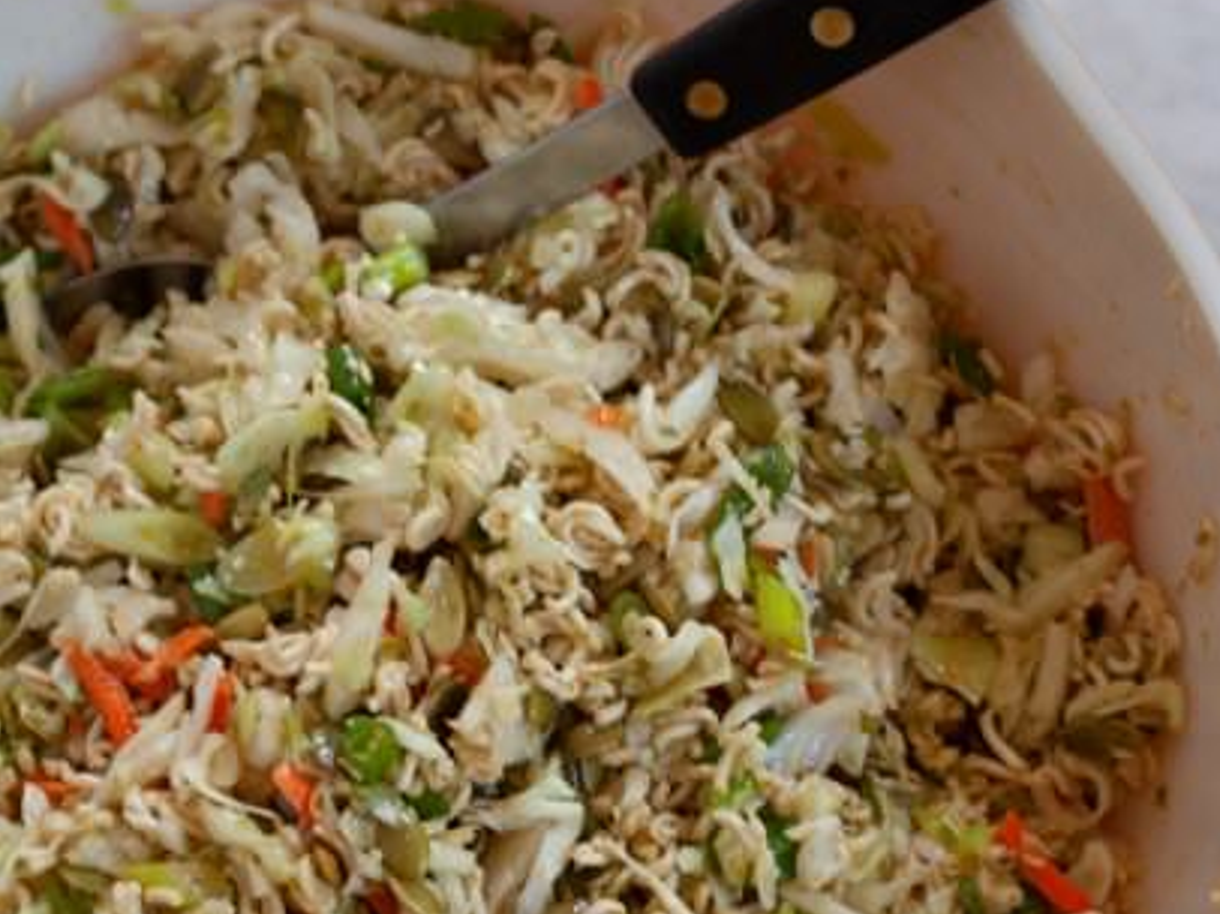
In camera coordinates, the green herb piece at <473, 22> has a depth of 71.5cm.
